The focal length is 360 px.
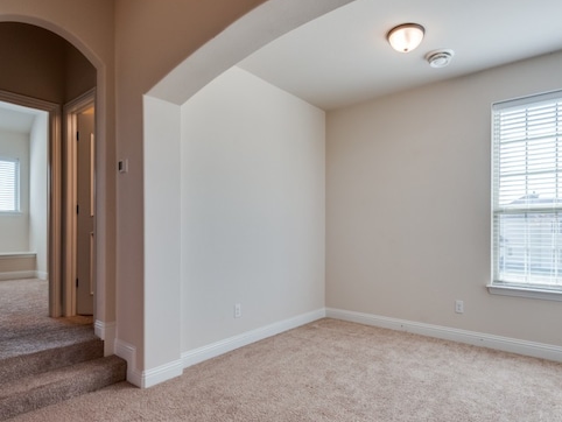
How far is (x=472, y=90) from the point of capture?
3519 millimetres

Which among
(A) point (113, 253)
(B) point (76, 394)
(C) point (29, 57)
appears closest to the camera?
(B) point (76, 394)

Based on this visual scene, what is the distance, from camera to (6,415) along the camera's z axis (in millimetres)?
2237

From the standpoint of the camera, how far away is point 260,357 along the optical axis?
3.21 metres

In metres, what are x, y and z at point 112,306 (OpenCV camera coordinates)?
(-1.32, 0.76, 2.96)

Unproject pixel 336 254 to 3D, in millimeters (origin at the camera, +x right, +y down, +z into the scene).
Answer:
(733, 575, 4604)

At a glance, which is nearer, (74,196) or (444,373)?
(444,373)

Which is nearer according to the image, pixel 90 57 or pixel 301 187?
pixel 90 57

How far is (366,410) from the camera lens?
2174mm

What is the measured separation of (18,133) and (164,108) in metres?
6.26

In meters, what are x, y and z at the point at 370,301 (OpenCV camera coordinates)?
(1.09, 1.10, 4.22)

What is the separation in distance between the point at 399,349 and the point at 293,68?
2915 mm

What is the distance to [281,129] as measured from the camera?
13.7 feet

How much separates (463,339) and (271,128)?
3013 mm

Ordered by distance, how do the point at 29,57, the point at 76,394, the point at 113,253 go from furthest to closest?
the point at 29,57, the point at 113,253, the point at 76,394

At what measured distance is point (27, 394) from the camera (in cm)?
233

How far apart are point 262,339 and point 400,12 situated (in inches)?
125

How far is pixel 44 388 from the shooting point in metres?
2.40

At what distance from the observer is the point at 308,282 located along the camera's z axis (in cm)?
445

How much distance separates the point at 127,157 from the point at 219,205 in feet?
2.93

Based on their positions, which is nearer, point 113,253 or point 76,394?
point 76,394

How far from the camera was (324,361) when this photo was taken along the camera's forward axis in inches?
120

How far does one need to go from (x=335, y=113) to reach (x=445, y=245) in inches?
86.3
